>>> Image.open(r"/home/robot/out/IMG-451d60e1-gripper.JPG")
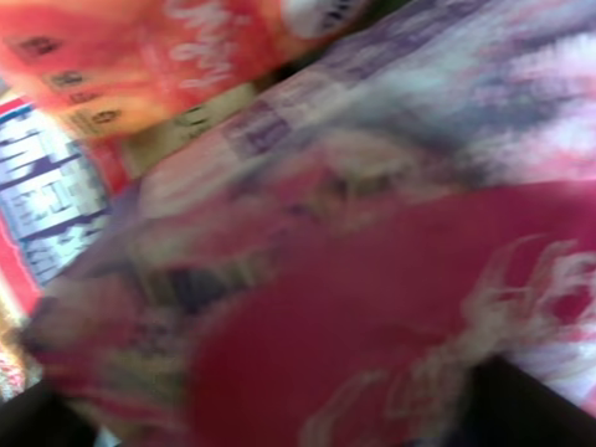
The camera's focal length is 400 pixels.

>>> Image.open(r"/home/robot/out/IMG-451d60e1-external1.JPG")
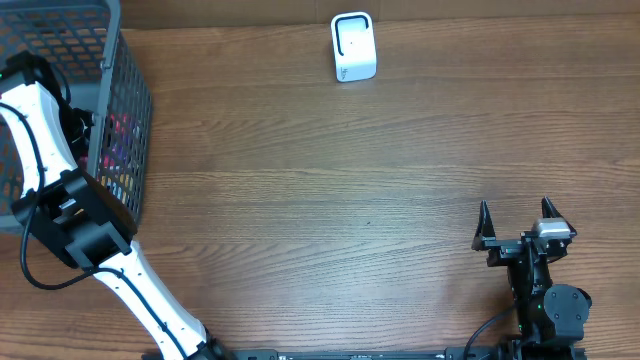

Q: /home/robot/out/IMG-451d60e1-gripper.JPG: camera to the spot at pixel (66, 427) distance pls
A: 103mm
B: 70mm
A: B
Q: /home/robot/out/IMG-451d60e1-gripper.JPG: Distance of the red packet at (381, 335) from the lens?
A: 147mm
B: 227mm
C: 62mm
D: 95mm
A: C
